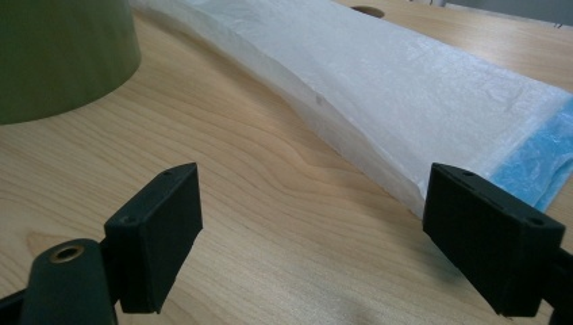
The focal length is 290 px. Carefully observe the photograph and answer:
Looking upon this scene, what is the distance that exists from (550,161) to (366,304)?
0.165 metres

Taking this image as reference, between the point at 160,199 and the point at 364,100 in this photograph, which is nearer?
the point at 160,199

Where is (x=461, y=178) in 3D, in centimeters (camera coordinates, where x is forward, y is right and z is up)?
(8.6, 5.2, -0.4)

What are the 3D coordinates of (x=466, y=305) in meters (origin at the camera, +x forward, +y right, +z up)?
(0.133, 0.083, -0.065)

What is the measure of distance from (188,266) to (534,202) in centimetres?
19.6

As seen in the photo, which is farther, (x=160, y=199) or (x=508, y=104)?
(x=508, y=104)

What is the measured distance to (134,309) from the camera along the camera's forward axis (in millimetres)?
69

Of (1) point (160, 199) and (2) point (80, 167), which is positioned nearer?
(1) point (160, 199)

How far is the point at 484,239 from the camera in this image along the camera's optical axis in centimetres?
7.4

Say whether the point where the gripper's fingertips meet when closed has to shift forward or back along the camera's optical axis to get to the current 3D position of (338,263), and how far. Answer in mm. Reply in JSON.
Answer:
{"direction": "forward", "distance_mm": 33}

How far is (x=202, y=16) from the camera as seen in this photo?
0.320 metres

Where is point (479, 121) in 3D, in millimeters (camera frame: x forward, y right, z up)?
(224, 149, 32)

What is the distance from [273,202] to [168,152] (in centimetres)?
8.2

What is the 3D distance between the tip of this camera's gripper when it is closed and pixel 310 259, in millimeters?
53

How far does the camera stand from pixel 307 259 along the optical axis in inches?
5.77

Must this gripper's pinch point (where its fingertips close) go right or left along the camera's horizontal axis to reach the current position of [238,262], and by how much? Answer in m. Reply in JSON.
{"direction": "left", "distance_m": 0.032}

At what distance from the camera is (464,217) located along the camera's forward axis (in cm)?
8.1

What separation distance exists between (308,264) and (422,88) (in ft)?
0.642

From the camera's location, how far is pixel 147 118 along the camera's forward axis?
0.726 ft

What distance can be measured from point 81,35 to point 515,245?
10.37 inches

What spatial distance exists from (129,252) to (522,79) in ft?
1.087

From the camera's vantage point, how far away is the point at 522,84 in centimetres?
25.6

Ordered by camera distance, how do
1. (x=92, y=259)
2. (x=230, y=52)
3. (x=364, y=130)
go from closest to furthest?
(x=92, y=259) < (x=364, y=130) < (x=230, y=52)

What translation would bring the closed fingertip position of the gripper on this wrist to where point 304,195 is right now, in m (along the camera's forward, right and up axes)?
(0.062, 0.003, -0.011)

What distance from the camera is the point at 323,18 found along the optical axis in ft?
1.178

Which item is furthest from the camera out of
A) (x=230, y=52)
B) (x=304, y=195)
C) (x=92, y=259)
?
(x=230, y=52)

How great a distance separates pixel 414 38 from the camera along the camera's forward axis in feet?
1.064
